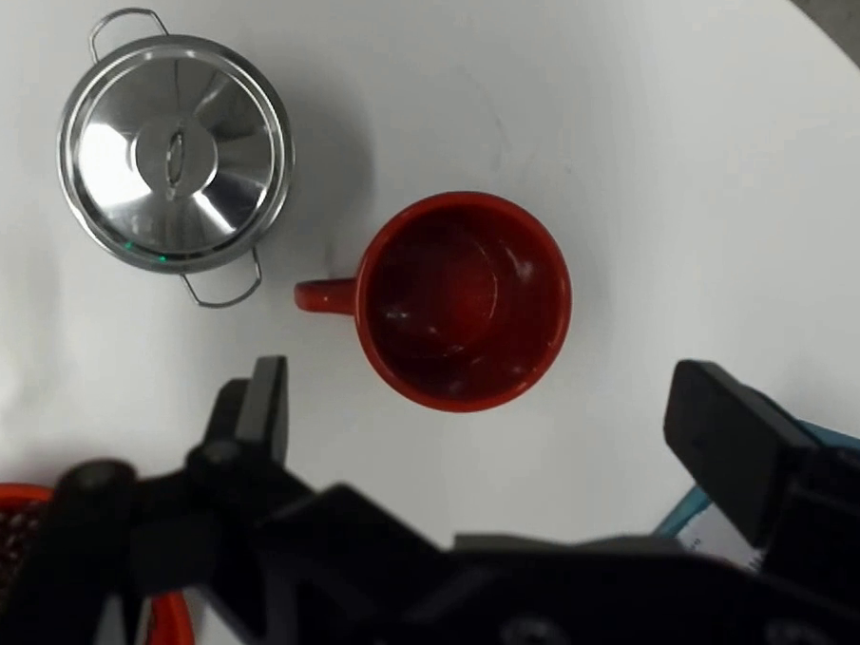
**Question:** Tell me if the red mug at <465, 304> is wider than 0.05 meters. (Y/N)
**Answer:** Y.

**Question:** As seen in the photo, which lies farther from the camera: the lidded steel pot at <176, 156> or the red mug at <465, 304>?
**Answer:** The red mug, it's more distant.

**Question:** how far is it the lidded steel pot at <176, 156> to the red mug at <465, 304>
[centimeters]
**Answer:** Straight line: 16.4 centimeters.

